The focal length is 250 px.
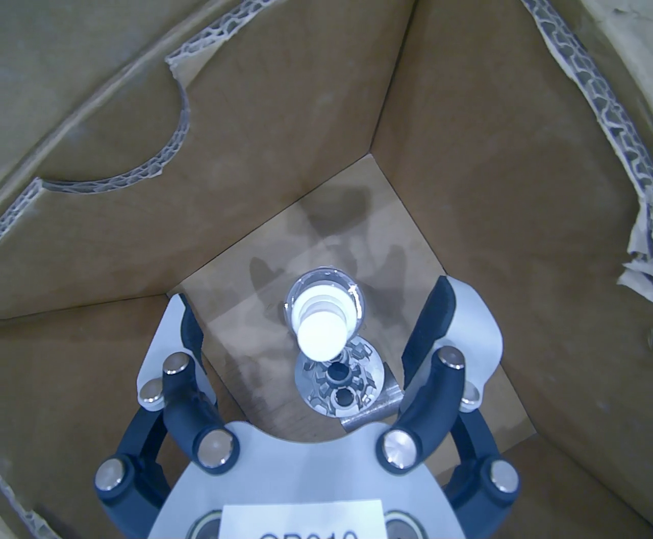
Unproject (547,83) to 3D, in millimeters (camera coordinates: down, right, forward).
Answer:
(-52, 63, 61)

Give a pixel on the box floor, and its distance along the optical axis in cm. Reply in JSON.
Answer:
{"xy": [357, 214], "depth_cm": 20.1}

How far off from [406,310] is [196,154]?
0.589ft

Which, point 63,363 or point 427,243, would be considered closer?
point 63,363

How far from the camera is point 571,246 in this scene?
0.084m

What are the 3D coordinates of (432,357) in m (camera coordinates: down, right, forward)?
(0.028, 0.035, 0.077)

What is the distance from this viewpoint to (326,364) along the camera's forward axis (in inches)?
6.17

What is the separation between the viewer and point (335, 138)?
145 millimetres

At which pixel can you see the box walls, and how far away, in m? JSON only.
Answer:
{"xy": [501, 178], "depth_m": 0.097}

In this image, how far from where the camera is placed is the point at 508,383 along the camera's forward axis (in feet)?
0.661

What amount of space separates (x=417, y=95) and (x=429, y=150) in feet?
0.095

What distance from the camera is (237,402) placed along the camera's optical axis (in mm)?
215

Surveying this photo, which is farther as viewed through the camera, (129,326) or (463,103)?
(129,326)

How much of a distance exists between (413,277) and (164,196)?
17.7cm

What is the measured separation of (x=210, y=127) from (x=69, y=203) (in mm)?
53

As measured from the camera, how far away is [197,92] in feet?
0.227

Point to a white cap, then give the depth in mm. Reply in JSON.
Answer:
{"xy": [322, 334], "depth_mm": 83}

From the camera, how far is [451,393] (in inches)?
2.70

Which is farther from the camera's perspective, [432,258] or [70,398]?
[432,258]

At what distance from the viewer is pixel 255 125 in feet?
0.316
